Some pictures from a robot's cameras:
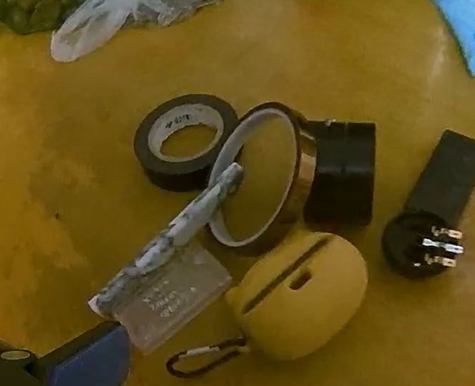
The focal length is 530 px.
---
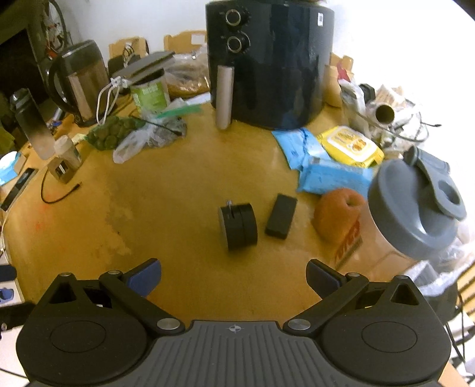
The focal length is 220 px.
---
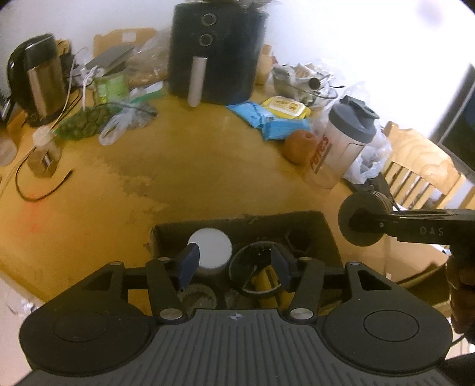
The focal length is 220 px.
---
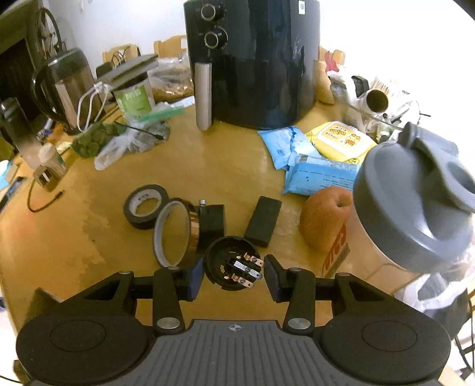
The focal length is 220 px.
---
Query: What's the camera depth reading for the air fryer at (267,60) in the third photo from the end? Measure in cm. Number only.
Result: 33.6
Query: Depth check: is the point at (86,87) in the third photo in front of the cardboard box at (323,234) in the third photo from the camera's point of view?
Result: no
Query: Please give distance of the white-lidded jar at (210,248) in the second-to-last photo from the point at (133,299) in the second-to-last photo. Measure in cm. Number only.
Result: 13.5
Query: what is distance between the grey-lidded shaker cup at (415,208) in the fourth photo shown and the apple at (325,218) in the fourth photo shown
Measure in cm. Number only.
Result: 14.7
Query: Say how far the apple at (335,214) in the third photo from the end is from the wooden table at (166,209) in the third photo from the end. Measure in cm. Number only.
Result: 25.3
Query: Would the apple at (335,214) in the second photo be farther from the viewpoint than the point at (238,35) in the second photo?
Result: no
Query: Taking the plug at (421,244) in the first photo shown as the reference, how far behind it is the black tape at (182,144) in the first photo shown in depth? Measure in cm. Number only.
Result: 10.4
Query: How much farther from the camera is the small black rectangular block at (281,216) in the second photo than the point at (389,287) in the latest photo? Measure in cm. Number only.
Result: 18.6
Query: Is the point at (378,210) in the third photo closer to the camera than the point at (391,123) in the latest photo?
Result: yes
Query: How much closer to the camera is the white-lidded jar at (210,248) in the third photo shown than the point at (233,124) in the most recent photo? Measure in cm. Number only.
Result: 19.3
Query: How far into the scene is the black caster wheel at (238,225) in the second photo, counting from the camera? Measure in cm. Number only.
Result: 26.3
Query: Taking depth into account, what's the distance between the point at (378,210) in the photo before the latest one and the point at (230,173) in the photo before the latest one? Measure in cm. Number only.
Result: 29.1
